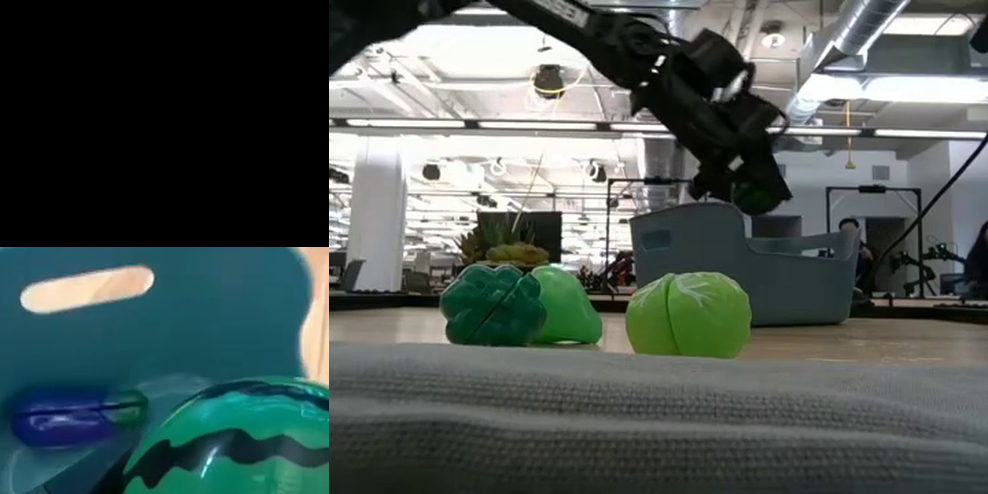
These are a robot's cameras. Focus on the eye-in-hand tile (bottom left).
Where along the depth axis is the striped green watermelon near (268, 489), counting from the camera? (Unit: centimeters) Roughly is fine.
6 centimeters
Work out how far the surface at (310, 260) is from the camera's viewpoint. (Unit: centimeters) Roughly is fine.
34 centimeters
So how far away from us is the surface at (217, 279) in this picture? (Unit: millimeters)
206 millimeters
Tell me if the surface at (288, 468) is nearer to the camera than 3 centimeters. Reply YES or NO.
NO
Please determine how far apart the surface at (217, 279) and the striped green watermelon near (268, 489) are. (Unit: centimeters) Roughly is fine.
16 centimeters
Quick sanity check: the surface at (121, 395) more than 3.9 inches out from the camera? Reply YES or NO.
YES
